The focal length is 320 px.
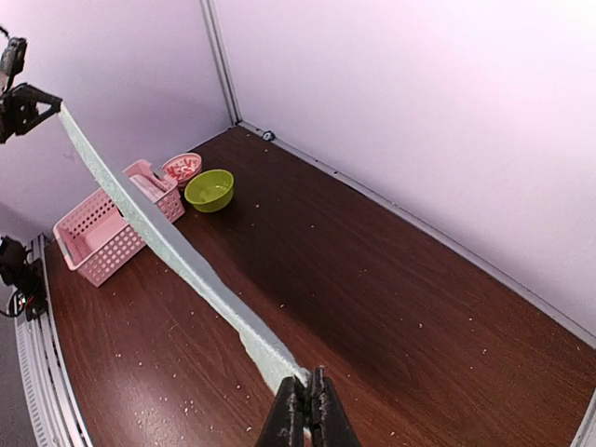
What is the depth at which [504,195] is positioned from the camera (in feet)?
1.408

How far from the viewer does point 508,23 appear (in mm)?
282

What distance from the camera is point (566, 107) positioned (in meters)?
0.281

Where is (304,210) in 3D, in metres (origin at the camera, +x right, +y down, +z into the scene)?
(0.005, -0.022, 0.652)

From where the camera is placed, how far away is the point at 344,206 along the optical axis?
65.0cm

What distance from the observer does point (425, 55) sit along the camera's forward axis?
409mm

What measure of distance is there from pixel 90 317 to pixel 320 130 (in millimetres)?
649

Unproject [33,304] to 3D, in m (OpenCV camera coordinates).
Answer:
(-0.615, 0.191, 0.523)

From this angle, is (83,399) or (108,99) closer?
(83,399)

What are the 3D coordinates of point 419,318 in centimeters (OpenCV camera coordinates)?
(18.4, 15.3, 45.8)

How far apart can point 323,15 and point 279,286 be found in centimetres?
50.3

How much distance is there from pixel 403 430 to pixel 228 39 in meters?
0.977

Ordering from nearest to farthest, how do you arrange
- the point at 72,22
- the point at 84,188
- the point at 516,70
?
1. the point at 516,70
2. the point at 72,22
3. the point at 84,188

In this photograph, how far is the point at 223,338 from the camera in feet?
1.558

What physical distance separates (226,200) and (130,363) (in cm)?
38.3

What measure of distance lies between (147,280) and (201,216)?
0.188 metres

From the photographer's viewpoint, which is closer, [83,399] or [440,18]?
[440,18]

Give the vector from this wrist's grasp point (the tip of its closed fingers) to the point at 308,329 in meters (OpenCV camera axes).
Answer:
(0.008, 0.112, 0.380)

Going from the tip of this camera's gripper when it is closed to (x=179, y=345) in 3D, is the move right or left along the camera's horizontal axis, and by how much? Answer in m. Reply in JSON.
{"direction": "left", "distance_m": 0.206}

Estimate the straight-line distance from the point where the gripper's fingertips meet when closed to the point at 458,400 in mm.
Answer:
397

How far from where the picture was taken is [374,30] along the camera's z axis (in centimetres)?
44.7

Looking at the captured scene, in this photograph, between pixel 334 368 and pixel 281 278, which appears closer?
pixel 334 368

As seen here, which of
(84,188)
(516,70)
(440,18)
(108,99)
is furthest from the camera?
(84,188)

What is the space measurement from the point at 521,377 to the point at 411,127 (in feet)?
1.483

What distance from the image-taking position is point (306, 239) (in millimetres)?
599

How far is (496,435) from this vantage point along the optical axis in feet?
1.015

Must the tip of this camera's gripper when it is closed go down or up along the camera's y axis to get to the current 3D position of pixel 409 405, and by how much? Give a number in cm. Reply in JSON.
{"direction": "down", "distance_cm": 19.9}
